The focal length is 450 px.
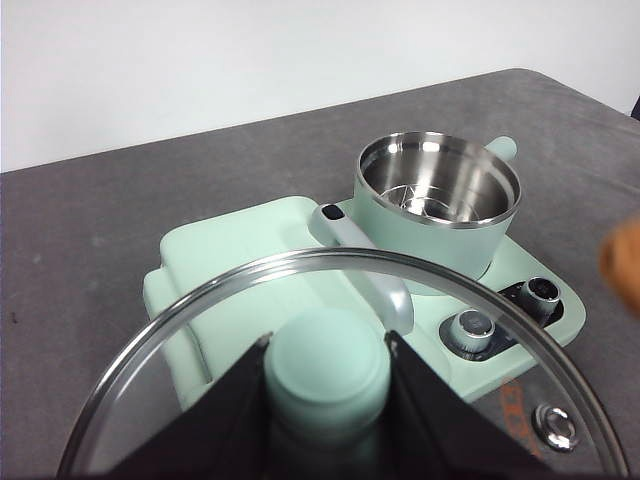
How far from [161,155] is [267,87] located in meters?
0.208

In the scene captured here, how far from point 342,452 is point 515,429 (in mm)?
297

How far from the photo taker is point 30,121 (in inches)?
23.89

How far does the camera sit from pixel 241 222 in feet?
1.478

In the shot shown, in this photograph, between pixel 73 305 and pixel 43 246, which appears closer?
pixel 73 305

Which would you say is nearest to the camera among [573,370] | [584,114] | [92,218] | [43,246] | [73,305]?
[573,370]

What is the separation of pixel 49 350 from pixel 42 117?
0.348 m

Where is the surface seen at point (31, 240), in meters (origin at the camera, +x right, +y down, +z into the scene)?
(-0.346, 0.000, 0.534)

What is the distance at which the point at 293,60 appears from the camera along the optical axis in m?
0.748

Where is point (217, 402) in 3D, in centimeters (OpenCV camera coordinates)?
(-2.1, 3.1, 8.6)

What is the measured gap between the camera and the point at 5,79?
0.564m

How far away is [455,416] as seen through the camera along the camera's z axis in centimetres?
8.0

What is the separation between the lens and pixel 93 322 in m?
0.455

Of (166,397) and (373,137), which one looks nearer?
(166,397)

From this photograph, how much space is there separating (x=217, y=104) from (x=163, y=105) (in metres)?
0.084

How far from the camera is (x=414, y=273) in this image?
0.189 metres

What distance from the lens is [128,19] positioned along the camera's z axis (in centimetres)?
59.2

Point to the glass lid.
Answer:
[201,310]
